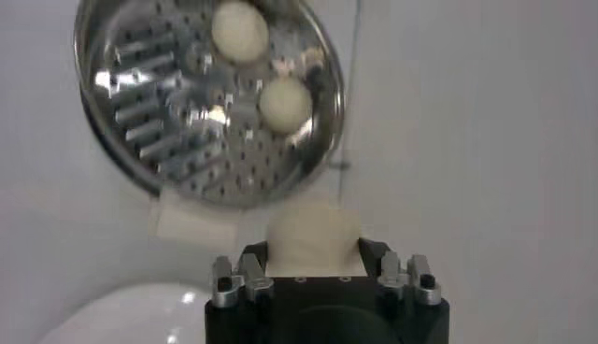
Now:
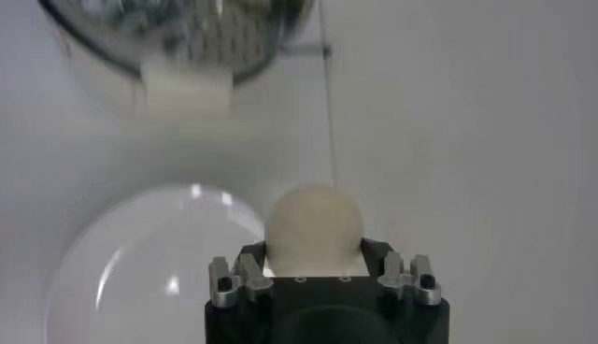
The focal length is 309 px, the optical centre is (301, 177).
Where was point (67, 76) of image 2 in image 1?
[98, 158]
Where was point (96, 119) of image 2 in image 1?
[111, 202]
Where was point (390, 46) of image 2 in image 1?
[405, 171]
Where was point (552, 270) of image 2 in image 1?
out of view
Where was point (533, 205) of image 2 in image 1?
out of view
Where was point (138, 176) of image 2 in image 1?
[133, 263]
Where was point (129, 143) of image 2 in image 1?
[134, 229]
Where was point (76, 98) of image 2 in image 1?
[98, 180]
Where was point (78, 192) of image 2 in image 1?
[70, 272]
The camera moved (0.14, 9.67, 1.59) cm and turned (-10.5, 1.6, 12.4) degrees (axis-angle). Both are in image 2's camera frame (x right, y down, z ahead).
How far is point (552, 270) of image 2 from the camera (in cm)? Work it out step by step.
Same point in image 1: out of view, so can't triangulate
Depth by eye: about 77.8 cm
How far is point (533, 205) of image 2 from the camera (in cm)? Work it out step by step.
Same point in image 1: out of view, so can't triangulate
Depth by eye: about 78.8 cm
